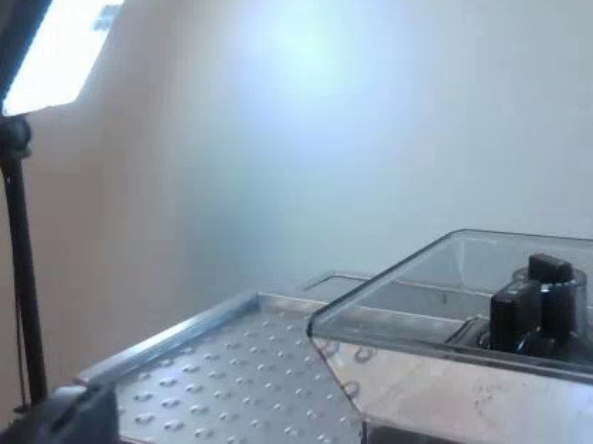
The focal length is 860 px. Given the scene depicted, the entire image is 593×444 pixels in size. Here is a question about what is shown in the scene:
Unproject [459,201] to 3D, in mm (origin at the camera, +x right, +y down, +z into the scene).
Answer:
(238, -30, 1250)

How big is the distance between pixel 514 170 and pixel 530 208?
0.058 m

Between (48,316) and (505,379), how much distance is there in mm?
1590

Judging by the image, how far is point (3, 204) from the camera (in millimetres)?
1856

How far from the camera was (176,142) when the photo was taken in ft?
5.000

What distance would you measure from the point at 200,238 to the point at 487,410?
4.088ft

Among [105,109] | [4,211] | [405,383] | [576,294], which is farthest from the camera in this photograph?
[4,211]

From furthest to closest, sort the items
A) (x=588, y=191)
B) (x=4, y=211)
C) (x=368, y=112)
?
(x=4, y=211) > (x=368, y=112) > (x=588, y=191)

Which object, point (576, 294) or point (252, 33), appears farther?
point (252, 33)

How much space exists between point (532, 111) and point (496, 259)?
756 millimetres

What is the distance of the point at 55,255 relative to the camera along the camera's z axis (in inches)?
68.58

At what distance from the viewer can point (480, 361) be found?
312 mm

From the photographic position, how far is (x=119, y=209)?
1628 mm

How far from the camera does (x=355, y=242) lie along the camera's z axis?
136.1 centimetres

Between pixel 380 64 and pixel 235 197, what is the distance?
355 millimetres

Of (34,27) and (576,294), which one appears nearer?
(576,294)

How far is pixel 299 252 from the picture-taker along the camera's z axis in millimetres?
1426

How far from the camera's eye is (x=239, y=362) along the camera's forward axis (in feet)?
1.494

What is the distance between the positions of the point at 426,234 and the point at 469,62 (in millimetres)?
261

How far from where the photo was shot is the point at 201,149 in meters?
1.497

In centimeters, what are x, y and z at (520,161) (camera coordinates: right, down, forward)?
(31.2, -8.4, 119.0)

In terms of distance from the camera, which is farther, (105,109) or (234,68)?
(105,109)

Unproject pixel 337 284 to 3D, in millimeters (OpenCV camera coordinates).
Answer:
(27, 42, 577)
